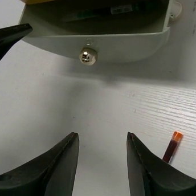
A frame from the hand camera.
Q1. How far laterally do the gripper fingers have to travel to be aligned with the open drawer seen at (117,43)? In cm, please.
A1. 1 centimetre right

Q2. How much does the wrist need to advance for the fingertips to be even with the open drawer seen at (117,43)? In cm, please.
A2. Around 13 centimetres

